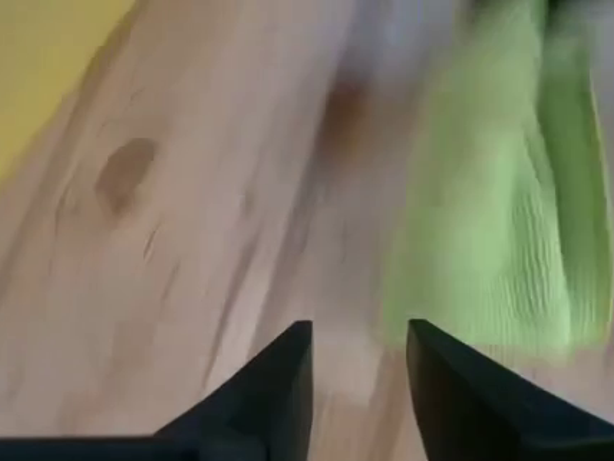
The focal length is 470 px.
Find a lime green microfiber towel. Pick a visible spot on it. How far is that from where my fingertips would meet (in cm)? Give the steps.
Where the fingertips would meet: pixel (365, 339), depth ~ 10.9 cm
Lime green microfiber towel: pixel (501, 272), depth ~ 16.4 cm
Forward = object depth - fingertip depth = 16.4 - 10.9 = 5.5 cm
Right of the fingertips ~ 5.3 cm
Down from the fingertips ~ -1.4 cm
Straight-line distance = sqrt(forward**2 + right**2 + down**2) = sqrt(5.5**2 + 5.3**2 + (-1.4)**2) = 7.8 cm
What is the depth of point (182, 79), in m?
0.194
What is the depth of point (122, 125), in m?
0.188
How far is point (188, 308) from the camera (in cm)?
16.4
